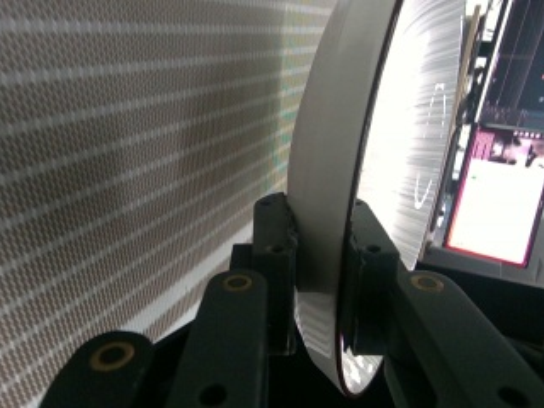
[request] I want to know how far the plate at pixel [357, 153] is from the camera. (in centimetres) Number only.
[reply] 8
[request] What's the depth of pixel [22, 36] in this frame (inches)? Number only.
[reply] 4
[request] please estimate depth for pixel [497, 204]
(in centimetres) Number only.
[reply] 156
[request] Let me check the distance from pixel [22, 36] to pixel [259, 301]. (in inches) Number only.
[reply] 4
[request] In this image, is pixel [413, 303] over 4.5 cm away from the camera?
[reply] yes
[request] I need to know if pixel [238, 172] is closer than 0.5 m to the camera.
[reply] yes
